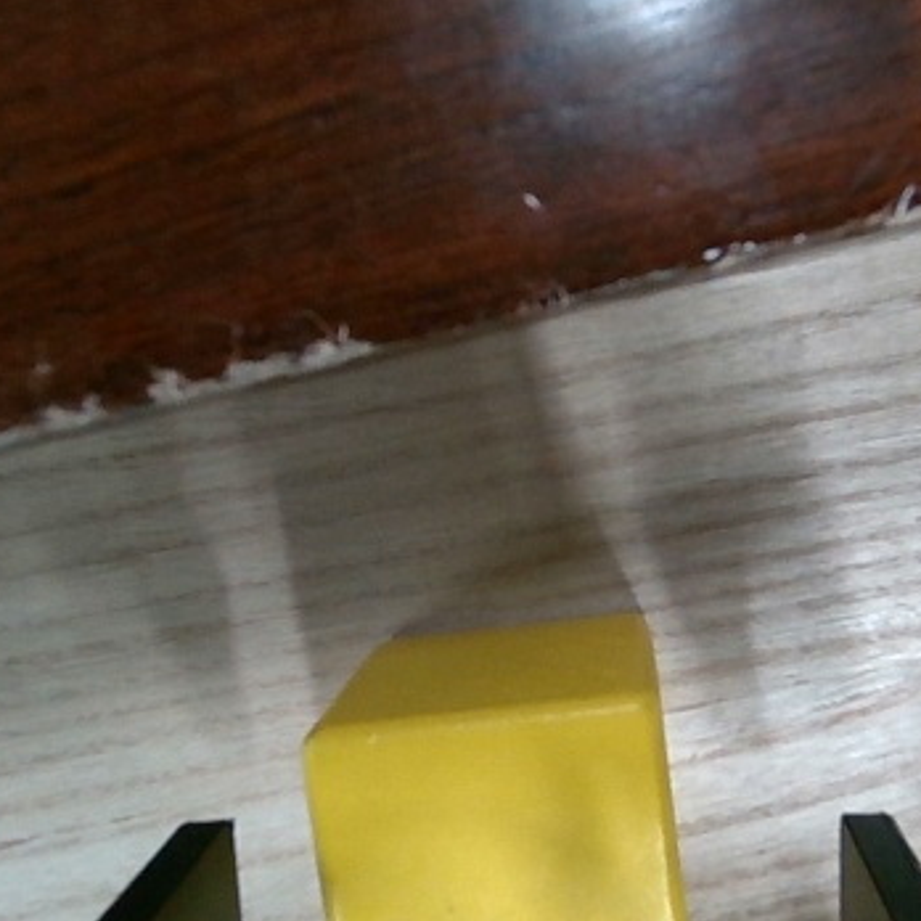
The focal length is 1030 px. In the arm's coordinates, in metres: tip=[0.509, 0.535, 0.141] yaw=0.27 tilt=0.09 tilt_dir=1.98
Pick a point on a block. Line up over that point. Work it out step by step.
Block: pixel (501, 840)
Where the gripper would land: (539, 834)
Offset right in the picture: about -0.004 m
Offset up in the picture: about 0.009 m
Picture right, in the arm's axes = (cos(yaw), sin(yaw)) = (cos(0.27), sin(0.27)) = (0.964, 0.267)
Picture up, in the arm's axes = (-sin(yaw), cos(yaw)) = (-0.267, 0.964)
Move = offset right * picture right + offset up * picture up = -0.004 * (0.964, 0.267) + 0.009 * (-0.267, 0.964) = (-0.006, 0.008) m
New position = tip + move = (0.509, 0.535) + (-0.006, 0.008) = (0.503, 0.543) m
Distance to move = sqrt((-0.006)^2 + 0.008^2) = 0.010 m
Lined up to begin with (within 0.02 m)? 0.010 < 0.02, so yes
